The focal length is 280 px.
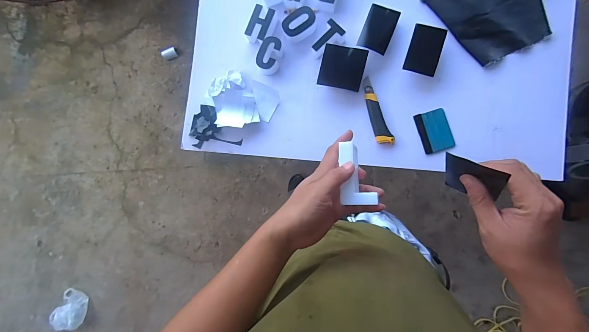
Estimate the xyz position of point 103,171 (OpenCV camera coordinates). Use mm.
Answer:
(-1050, 31, 1562)

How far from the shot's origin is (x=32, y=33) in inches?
69.75

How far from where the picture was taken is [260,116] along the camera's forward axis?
72.8 centimetres

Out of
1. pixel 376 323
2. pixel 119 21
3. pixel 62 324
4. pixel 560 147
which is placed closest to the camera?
pixel 376 323

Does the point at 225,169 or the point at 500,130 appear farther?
the point at 225,169

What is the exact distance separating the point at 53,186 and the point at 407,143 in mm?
1916

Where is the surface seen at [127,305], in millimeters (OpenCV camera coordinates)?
(-884, 738, 1501)

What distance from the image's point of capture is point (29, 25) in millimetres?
1782

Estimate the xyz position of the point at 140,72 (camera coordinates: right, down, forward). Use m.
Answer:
(-0.880, -0.534, 1.622)

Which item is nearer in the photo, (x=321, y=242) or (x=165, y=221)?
(x=321, y=242)

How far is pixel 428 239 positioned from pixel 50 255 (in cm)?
201.1

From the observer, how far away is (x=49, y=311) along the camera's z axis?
5.062ft

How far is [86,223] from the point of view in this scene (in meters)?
1.590

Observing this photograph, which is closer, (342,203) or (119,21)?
(342,203)

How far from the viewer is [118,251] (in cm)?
154.9

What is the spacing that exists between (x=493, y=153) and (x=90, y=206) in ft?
6.060

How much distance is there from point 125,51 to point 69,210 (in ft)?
3.102

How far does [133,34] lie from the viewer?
5.303 feet

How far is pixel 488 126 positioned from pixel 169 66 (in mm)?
1553

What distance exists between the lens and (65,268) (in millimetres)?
1570

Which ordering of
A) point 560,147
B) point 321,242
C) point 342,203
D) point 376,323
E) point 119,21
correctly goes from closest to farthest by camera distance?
point 376,323 < point 342,203 < point 321,242 < point 560,147 < point 119,21

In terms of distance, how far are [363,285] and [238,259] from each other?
0.153 metres

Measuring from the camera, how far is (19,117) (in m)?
1.703
